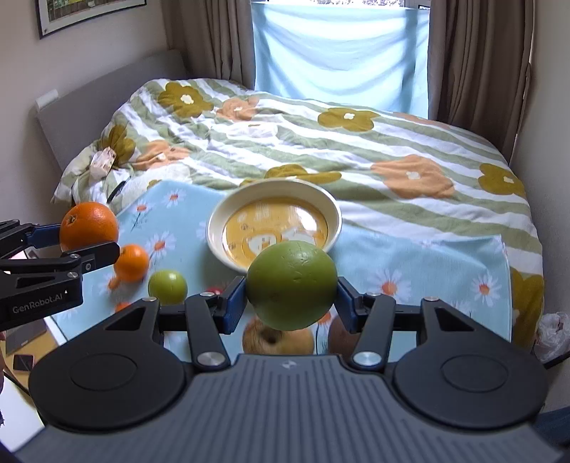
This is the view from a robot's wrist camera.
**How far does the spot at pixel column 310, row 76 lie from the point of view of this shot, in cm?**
150.3 cm

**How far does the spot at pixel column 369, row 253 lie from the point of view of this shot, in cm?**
36.9 cm

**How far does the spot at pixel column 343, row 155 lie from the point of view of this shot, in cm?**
91.6 cm

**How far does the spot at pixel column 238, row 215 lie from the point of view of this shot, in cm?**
43.7 cm

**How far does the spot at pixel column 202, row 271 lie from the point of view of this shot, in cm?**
36.6 cm

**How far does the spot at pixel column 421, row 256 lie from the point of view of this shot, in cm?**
35.4 cm

